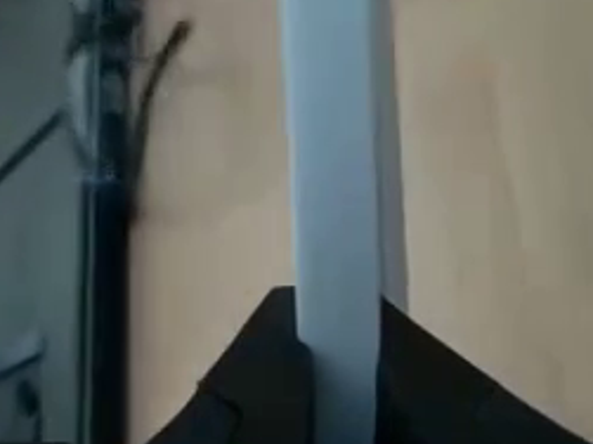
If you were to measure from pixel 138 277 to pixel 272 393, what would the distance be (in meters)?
0.293

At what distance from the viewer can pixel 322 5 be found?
0.243ft

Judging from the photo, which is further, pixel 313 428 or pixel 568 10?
pixel 568 10

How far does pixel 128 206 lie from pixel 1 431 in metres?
2.167

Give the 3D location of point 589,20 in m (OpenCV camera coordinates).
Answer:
(0.074, -0.052, 0.195)

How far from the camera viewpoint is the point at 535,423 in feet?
0.226

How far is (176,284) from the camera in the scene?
332 mm

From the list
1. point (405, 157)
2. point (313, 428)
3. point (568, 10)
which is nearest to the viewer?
point (313, 428)

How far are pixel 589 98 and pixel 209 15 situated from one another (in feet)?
0.659

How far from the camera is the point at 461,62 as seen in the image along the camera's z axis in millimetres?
226

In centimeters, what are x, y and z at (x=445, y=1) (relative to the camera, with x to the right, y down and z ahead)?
(4.6, -6.8, 23.4)

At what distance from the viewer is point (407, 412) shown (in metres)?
0.073

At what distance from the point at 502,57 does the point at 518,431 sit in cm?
16.5

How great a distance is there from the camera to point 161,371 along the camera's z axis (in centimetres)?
33.0

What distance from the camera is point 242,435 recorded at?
2.57 inches

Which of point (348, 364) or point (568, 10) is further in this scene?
point (568, 10)

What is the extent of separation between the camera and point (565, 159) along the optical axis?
0.194 meters

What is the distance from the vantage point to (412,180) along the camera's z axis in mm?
234

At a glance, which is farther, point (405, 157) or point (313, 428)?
point (405, 157)

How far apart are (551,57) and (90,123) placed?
257 mm

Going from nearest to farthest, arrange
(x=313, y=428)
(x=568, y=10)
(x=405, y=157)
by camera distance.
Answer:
(x=313, y=428), (x=568, y=10), (x=405, y=157)

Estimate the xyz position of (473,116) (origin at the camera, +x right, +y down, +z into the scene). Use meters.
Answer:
(0.050, -0.030, 0.219)
